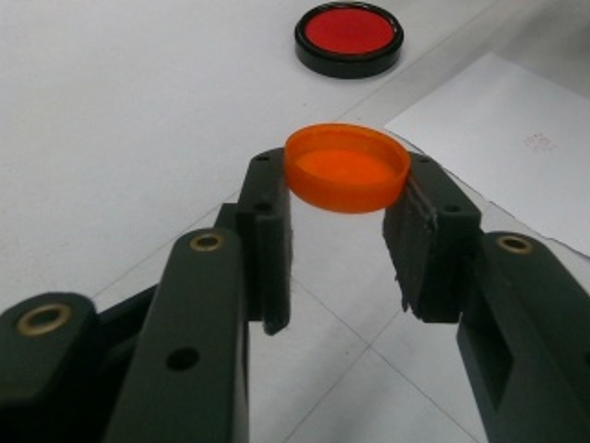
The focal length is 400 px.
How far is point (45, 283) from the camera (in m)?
0.164
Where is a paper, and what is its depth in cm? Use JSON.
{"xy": [589, 176], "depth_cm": 19.8}
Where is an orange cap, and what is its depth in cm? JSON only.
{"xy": [345, 161], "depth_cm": 10.9}
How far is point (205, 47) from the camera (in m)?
0.264
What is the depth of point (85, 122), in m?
0.221
